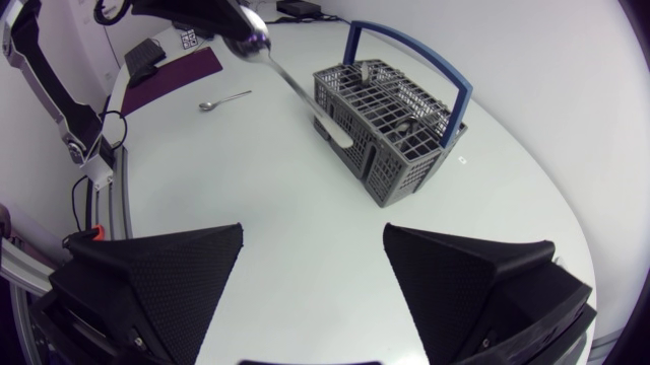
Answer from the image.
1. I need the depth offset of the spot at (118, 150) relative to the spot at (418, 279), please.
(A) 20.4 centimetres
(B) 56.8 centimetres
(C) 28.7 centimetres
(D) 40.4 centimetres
C
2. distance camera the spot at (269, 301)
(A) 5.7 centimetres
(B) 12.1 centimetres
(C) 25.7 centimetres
C
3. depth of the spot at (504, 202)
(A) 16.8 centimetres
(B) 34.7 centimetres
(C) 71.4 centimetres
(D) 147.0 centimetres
B
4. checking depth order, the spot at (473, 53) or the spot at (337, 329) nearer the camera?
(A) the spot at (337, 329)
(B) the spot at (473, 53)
A
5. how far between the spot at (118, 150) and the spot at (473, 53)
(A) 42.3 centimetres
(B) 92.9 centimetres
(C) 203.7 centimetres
B
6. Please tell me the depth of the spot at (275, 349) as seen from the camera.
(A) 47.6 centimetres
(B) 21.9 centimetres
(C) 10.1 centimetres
B
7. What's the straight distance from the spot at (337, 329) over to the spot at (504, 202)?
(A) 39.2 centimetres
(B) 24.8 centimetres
A
